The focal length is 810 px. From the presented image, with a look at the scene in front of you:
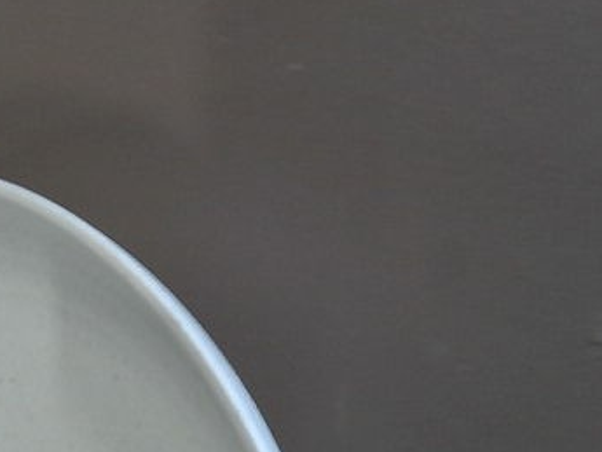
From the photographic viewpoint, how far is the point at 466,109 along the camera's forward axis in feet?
0.580

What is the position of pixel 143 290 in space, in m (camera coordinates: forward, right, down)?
(0.177, -0.035, 0.014)

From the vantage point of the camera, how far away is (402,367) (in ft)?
0.598

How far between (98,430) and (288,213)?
67 millimetres

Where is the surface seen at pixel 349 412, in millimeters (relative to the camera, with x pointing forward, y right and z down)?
(185, 11, 43)

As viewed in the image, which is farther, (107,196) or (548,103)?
(107,196)

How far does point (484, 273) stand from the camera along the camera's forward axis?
0.582ft

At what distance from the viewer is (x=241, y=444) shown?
0.170 meters

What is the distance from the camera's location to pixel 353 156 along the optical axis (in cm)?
18.2

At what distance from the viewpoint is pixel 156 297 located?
0.581 feet

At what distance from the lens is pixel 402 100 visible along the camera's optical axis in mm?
180

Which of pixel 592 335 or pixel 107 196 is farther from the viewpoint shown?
pixel 107 196

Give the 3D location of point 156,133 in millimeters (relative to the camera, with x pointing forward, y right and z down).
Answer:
(193, -35, -22)

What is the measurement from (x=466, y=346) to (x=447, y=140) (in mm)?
45

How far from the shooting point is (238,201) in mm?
189

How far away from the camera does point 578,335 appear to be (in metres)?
0.174

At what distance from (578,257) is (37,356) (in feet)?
0.407

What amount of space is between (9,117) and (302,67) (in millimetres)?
76

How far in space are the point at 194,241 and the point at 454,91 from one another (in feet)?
0.225

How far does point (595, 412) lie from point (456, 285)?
0.129 feet
